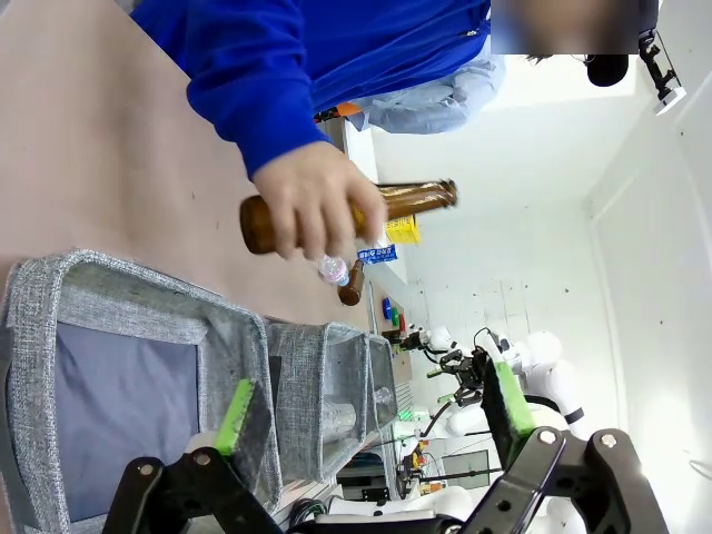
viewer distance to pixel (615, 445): 0.3 feet
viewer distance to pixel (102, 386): 0.9 feet
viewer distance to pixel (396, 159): 9.3 feet
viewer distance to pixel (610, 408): 9.9 feet
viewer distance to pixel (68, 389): 0.8 feet
